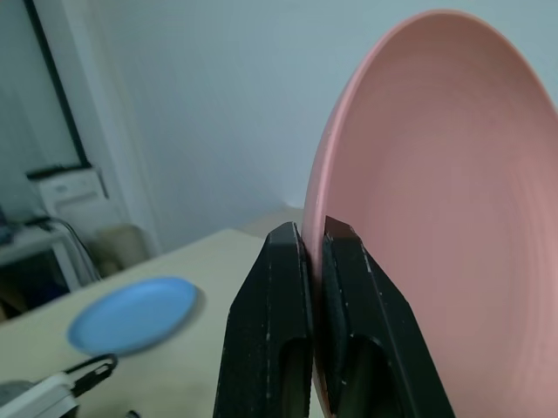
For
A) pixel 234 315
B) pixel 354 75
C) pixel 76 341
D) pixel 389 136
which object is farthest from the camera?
pixel 76 341

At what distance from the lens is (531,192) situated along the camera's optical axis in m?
0.18

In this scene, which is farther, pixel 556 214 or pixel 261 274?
pixel 556 214

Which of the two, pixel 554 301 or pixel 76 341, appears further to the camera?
pixel 76 341

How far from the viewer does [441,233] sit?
150 mm

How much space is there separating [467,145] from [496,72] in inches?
1.37

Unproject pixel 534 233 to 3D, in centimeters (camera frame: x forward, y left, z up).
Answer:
(17.7, -13.6, -1.3)

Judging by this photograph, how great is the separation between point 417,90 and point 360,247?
0.09 m

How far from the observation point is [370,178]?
0.407ft

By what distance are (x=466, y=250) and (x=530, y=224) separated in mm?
50

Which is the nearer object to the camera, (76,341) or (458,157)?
(458,157)

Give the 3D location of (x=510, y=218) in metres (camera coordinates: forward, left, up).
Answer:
(0.173, -0.120, -0.005)

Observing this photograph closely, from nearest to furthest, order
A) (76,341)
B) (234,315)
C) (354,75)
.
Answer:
(234,315) → (354,75) → (76,341)

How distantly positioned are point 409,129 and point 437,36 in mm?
35

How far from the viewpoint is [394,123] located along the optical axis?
0.432 feet

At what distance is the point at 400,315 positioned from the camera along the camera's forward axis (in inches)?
2.47

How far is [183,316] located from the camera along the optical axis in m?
0.54

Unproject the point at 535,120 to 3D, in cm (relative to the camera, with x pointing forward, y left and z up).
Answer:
(17.2, -13.2, 4.4)

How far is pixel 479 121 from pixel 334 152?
0.12m

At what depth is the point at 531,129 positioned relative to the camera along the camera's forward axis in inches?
6.82

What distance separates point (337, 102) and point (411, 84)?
5.9cm

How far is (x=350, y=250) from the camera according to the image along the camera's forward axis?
0.238ft

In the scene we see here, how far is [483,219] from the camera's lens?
165 millimetres
